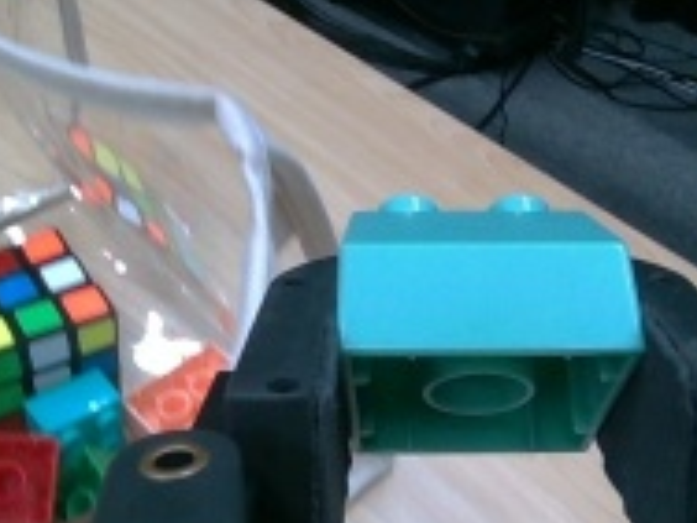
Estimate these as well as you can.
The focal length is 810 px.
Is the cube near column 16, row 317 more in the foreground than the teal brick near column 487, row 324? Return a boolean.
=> false
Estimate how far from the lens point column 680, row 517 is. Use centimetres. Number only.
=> 7.2
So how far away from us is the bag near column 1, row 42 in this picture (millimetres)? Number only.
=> 209
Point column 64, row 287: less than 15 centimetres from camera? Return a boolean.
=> false
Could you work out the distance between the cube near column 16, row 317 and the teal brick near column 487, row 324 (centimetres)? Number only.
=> 27.6
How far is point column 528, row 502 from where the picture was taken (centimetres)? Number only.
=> 34.5
